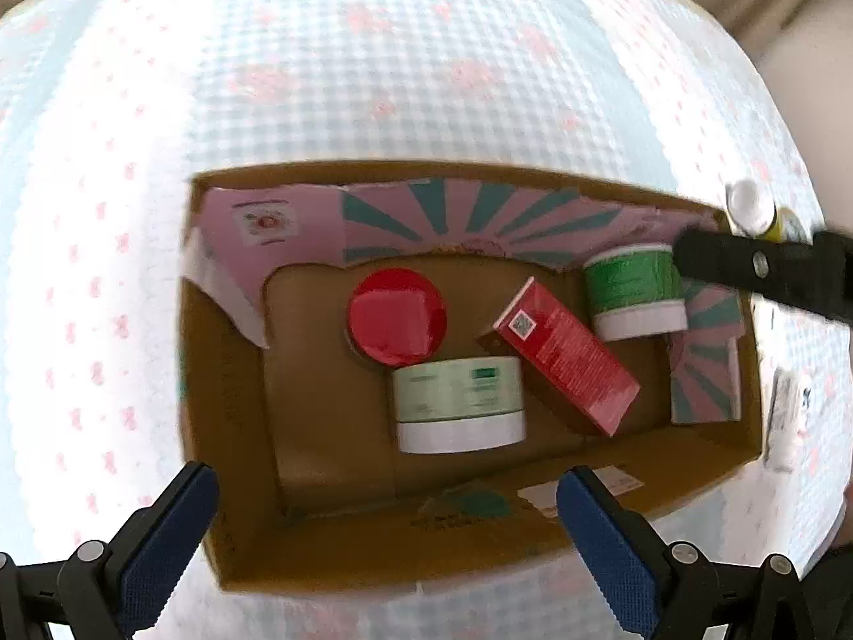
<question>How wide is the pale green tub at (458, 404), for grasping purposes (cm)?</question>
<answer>4.3 centimeters.</answer>
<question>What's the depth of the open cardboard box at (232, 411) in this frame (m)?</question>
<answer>0.174 meters.</answer>
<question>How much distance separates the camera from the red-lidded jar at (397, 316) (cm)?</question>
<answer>20.4 centimeters.</answer>
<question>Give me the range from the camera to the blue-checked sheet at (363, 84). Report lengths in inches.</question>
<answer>10.3 inches.</answer>
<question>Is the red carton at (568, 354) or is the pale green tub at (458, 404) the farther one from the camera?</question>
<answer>The red carton.</answer>
